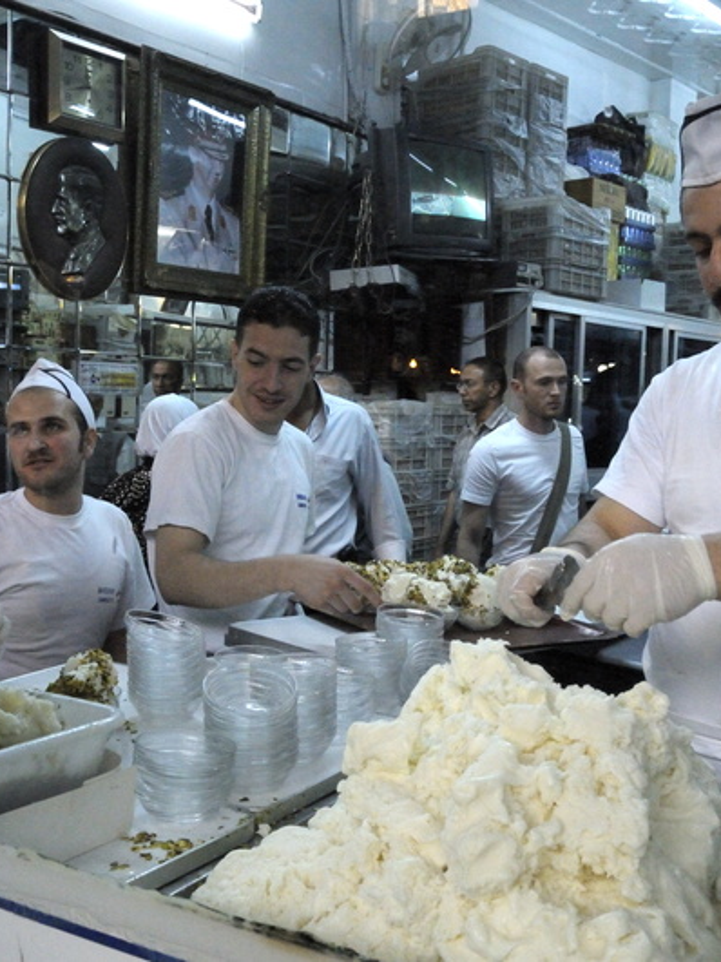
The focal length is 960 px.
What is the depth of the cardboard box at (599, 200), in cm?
208.2
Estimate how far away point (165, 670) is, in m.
1.358
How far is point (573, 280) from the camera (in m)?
2.037
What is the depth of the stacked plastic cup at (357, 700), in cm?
137.7
